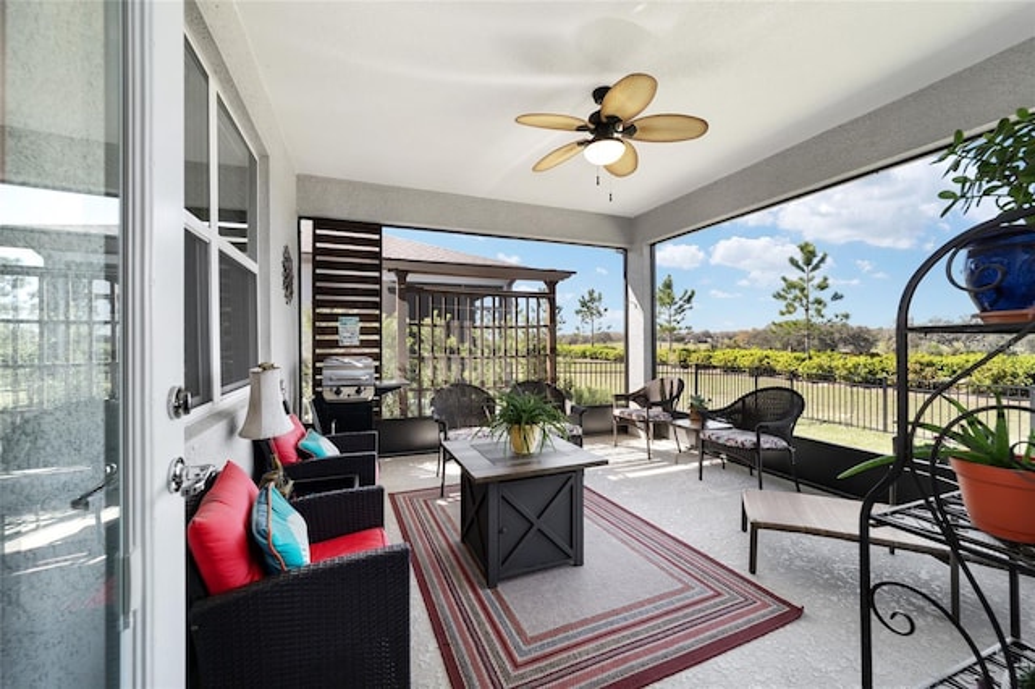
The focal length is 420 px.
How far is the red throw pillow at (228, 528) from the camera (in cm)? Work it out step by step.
Endpoints: (228, 460), (236, 589)
Actual span ≈ 37.0 cm
Apparent span = √((236 − 228)² + (589 − 460)²) = 129 px
Distance from the camera = focal length × actual span ÷ apparent span = 420 × 37.0 ÷ 129 = 120.5 cm
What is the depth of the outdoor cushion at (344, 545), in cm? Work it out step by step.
Endpoints: (310, 554), (387, 536)
Actual span ≈ 34.0 cm
Apparent span = √((387 − 310)² + (554 − 536)²) = 79 px
Distance from the camera = focal length × actual span ÷ apparent span = 420 × 34.0 ÷ 79 = 180.8 cm
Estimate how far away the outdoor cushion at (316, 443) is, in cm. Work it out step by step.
Endpoints: (305, 432), (340, 454)
Actual span ≈ 25.4 cm
Apparent span = √((340 − 305)² + (454 − 432)²) = 41 px
Distance from the camera = focal length × actual span ÷ apparent span = 420 × 25.4 ÷ 41 = 260.2 cm
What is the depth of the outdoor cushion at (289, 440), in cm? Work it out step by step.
Endpoints: (293, 414), (283, 465)
Actual span ≈ 30.6 cm
Apparent span = √((293 − 283)² + (465 − 414)²) = 52 px
Distance from the camera = focal length × actual span ÷ apparent span = 420 × 30.6 ÷ 52 = 247.2 cm
